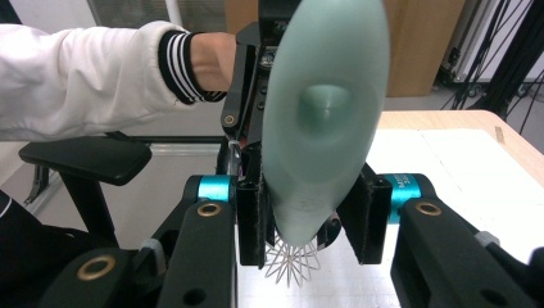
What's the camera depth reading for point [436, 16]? 64 inches.
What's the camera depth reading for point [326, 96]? 3 inches.
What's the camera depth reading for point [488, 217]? 15 inches.
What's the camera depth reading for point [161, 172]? 57 inches.
